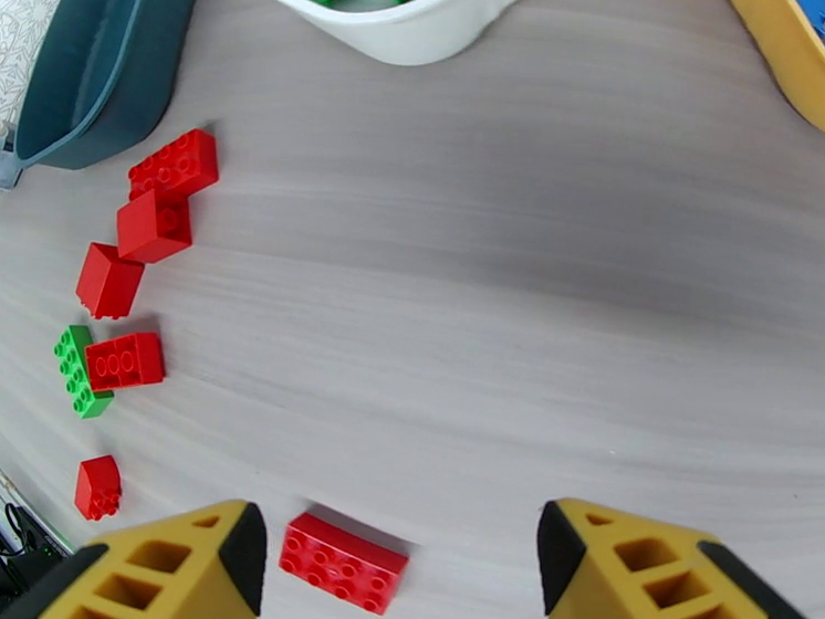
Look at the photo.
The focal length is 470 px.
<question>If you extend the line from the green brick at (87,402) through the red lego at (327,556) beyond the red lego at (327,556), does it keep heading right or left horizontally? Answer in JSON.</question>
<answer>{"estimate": "right"}</answer>
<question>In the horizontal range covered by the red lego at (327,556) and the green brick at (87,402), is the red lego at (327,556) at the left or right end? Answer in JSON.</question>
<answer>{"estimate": "right"}</answer>
